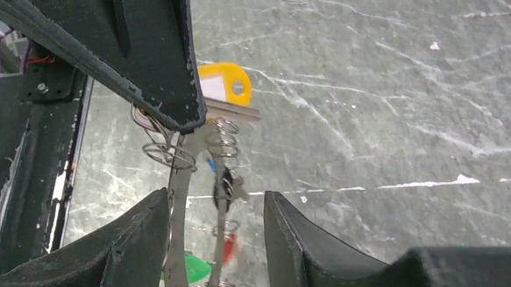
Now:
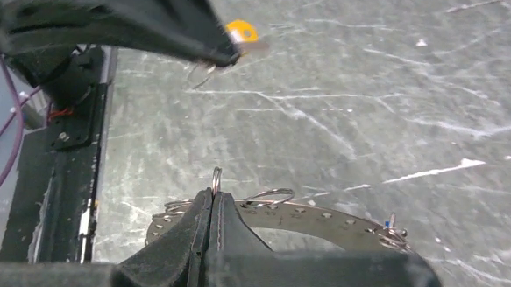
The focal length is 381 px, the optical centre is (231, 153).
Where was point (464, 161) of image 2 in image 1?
[460, 177]
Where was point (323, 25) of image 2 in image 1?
[337, 9]
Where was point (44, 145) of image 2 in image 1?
[19, 94]
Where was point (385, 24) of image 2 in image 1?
[400, 18]
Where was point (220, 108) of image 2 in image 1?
hidden
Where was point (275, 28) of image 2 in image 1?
[285, 3]
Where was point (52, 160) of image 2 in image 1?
[27, 112]
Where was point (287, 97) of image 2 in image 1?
[291, 82]
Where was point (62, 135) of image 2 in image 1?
[41, 86]
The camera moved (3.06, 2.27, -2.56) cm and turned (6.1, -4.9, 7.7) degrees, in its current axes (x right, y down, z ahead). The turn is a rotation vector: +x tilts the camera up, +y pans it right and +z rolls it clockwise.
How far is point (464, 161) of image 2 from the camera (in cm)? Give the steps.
Same point in image 1: (460, 177)
Lens distortion: small
Without the rotation = (460, 177) rotated by (-6.1, 4.9, -7.7) degrees = (513, 185)
Disparity in x = 513 - 464 = 49 px
Pixels from centre = 513 - 231 = 282 px
Depth = (focal length · move right - pixels from centre · move ahead) / disparity = (381 · 3.06 - 282 · (-2.56)) / 49 = (1165.86 - (-721.92)) / 49 = 1887.78 / 49 = 38.5 cm
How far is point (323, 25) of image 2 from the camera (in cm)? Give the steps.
Same point in image 1: (337, 9)
Lens distortion: small
Without the rotation = (337, 9) rotated by (-6.1, 4.9, -7.7) degrees = (351, 36)
Disparity in x = 351 - 323 = 28 px
Pixels from centre = 351 - 231 = 120 px
Depth = (focal length · move right - pixels from centre · move ahead) / disparity = (381 · 3.06 - 120 · (-2.56)) / 28 = (1165.86 - (-307.2)) / 28 = 1473.06 / 28 = 52.6 cm
